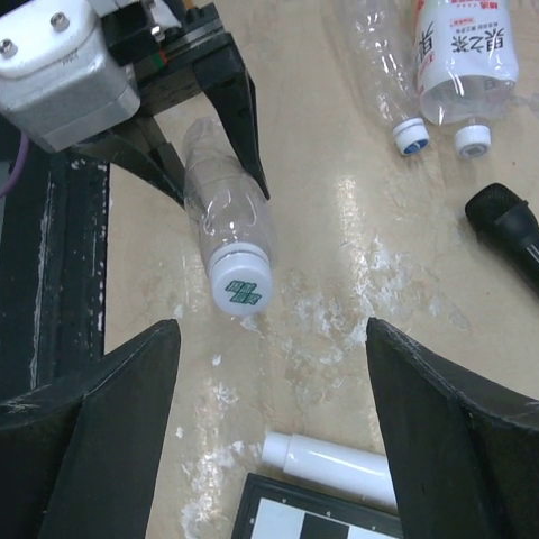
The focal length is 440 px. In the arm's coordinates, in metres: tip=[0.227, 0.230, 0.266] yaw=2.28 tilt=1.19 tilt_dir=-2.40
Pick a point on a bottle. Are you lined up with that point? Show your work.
Bottle: at (467, 70)
Where the gripper would land if lowered straight down: (296, 384)
Error right in the picture ≈ 0.156 m
Error up in the picture ≈ 0.260 m
Picture right, in the arm's axes = (cos(yaw), sin(yaw)) = (cos(2.28), sin(2.28)) = (-0.651, 0.759)
Picture up, in the arm's axes = (-sin(yaw), cos(yaw)) = (-0.759, -0.651)
Move = error right * picture right + error up * picture up = 0.156 * (-0.651, 0.759) + 0.260 * (-0.759, -0.651) = (-0.299, -0.051) m
Target = tip + move = (0.227, 0.230) + (-0.299, -0.051) = (-0.072, 0.179) m
Distance to move = sqrt((-0.299)^2 + (-0.051)^2) = 0.303 m
Lined up (within 0.02 m)? 0.303 >= 0.02, so no
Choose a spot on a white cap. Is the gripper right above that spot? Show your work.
White cap: at (238, 268)
Where the gripper would land if lowered straight down: (296, 384)
Error right in the picture ≈ -0.019 m
Error up in the picture ≈ 0.036 m
Picture right, in the arm's axes = (cos(yaw), sin(yaw)) = (cos(2.28), sin(2.28)) = (-0.651, 0.759)
Picture up, in the arm's axes = (-sin(yaw), cos(yaw)) = (-0.759, -0.651)
Move = error right * picture right + error up * picture up = -0.019 * (-0.651, 0.759) + 0.036 * (-0.759, -0.651) = (-0.015, -0.038) m
Target = tip + move = (0.227, 0.230) + (-0.015, -0.038) = (0.212, 0.192) m
Distance to move = sqrt((-0.015)^2 + (-0.038)^2) = 0.041 m
Lined up (within 0.02 m)? 0.041 >= 0.02, so no
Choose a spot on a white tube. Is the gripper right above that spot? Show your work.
White tube: at (358, 472)
Where the gripper would land if lowered straight down: (296, 384)
Error right in the picture ≈ 0.048 m
Error up in the picture ≈ -0.069 m
Picture right, in the arm's axes = (cos(yaw), sin(yaw)) = (cos(2.28), sin(2.28)) = (-0.651, 0.759)
Picture up, in the arm's axes = (-sin(yaw), cos(yaw)) = (-0.759, -0.651)
Move = error right * picture right + error up * picture up = 0.048 * (-0.651, 0.759) + (-0.069) * (-0.759, -0.651) = (0.021, 0.081) m
Target = tip + move = (0.227, 0.230) + (0.021, 0.081) = (0.248, 0.311) m
Distance to move = sqrt(0.021^2 + 0.081^2) = 0.084 m
Lined up (within 0.02 m)? 0.084 >= 0.02, so no
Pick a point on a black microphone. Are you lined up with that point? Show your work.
Black microphone: at (503, 221)
Where the gripper would land if lowered straight down: (296, 384)
Error right in the picture ≈ 0.178 m
Error up in the picture ≈ 0.129 m
Picture right, in the arm's axes = (cos(yaw), sin(yaw)) = (cos(2.28), sin(2.28)) = (-0.651, 0.759)
Picture up, in the arm's axes = (-sin(yaw), cos(yaw)) = (-0.759, -0.651)
Move = error right * picture right + error up * picture up = 0.178 * (-0.651, 0.759) + 0.129 * (-0.759, -0.651) = (-0.214, 0.051) m
Target = tip + move = (0.227, 0.230) + (-0.214, 0.051) = (0.013, 0.281) m
Distance to move = sqrt((-0.214)^2 + 0.051^2) = 0.220 m
Lined up (within 0.02 m)? 0.220 >= 0.02, so no
